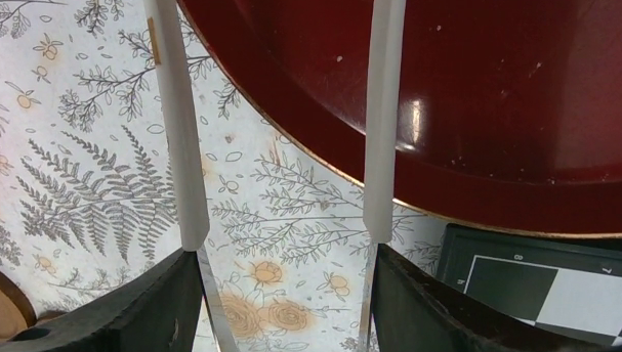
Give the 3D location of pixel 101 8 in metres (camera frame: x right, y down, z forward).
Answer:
(-0.098, -0.078, 0.205)

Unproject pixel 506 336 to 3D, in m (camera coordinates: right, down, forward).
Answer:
(0.031, 0.025, 0.070)

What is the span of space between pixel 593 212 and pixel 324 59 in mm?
127

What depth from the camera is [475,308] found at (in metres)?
0.090

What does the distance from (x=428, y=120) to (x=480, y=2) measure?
1.94 inches

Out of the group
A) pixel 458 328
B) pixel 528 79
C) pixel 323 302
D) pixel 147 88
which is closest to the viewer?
pixel 458 328

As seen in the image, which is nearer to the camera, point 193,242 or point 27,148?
point 193,242

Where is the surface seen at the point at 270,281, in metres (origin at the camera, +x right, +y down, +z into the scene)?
(-0.026, 0.067, 0.277)

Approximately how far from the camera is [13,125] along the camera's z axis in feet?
0.839

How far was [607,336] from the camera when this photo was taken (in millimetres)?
213

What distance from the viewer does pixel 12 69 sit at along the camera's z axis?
0.234 meters

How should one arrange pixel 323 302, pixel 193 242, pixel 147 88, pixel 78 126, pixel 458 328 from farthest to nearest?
pixel 323 302 > pixel 78 126 > pixel 147 88 > pixel 193 242 > pixel 458 328

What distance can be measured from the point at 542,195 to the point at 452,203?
1.52 inches

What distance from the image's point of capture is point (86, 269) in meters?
0.316

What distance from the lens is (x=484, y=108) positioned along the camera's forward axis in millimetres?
187

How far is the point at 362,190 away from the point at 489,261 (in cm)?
6.8

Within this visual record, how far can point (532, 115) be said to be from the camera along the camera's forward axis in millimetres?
184

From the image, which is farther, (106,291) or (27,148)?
(106,291)

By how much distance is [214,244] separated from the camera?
271 mm

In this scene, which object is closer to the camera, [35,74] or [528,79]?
[528,79]

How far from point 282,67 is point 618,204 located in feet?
0.489

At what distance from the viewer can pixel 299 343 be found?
304 mm

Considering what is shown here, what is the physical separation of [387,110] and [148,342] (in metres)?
0.095
